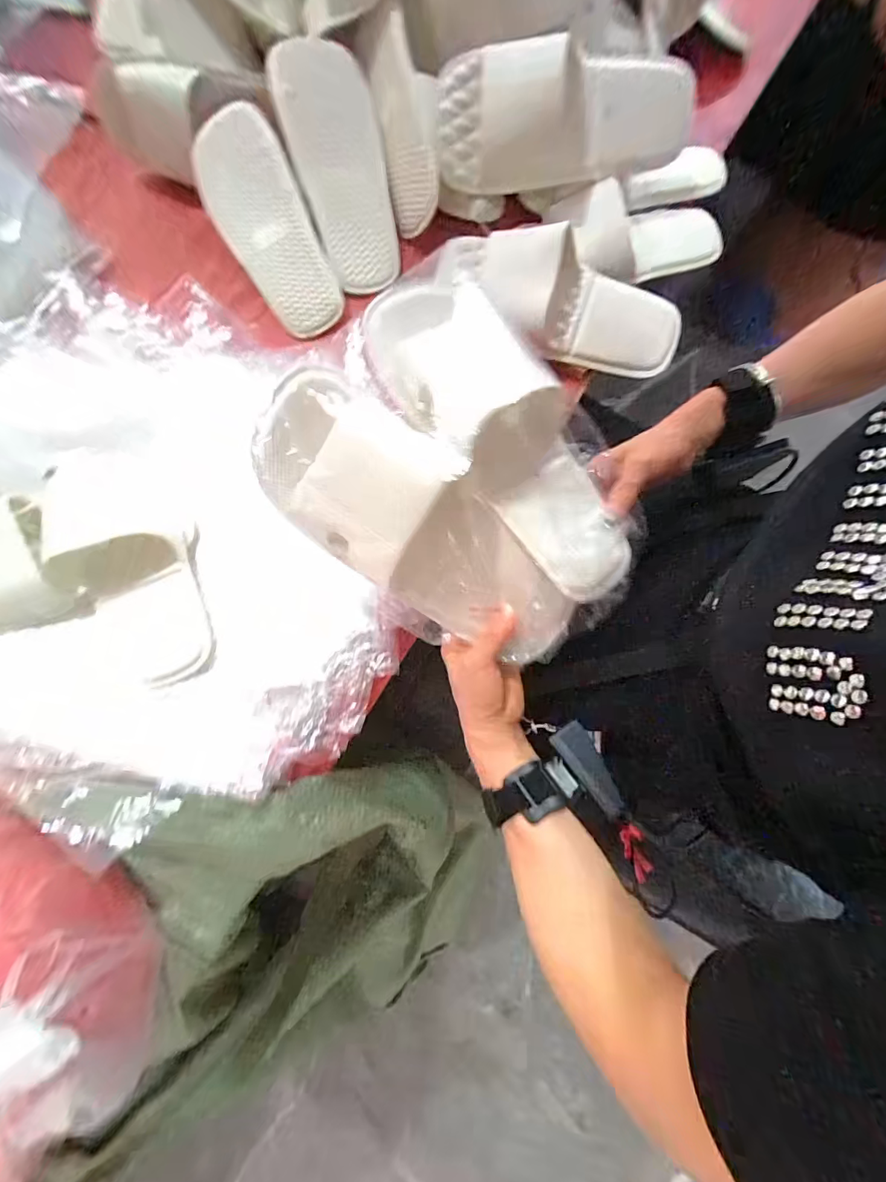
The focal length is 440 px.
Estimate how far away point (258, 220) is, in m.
0.458
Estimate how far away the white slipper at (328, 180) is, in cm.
49.5
